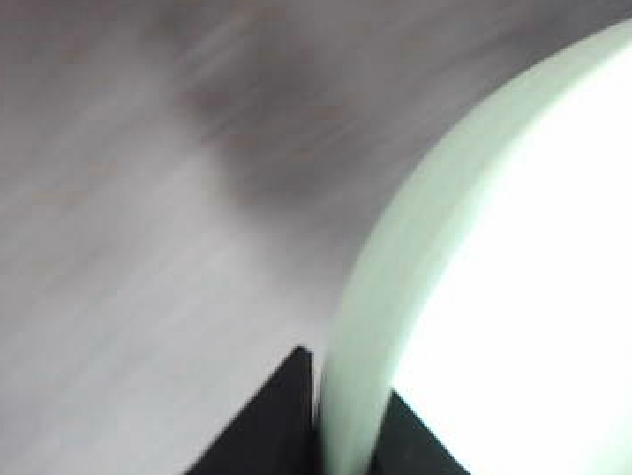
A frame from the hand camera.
Question: Figure out whether the point at (248, 188) or the point at (500, 410) is nearer the camera.
Answer: The point at (500, 410).

Question: Given the point at (436, 375) and the point at (544, 103), return the one closer to the camera.
Answer: The point at (544, 103).

Question: What's the camera's distance to the point at (583, 375)?
Answer: 168 mm.

Question: what is distance of the point at (159, 69) to the camera
Answer: 193 mm.

Question: From where this photo was taken, how far away is the point at (165, 255)?
Answer: 202 mm.

Question: What's the 3D distance the point at (436, 375) to the point at (583, 375)?
Answer: 36 mm.

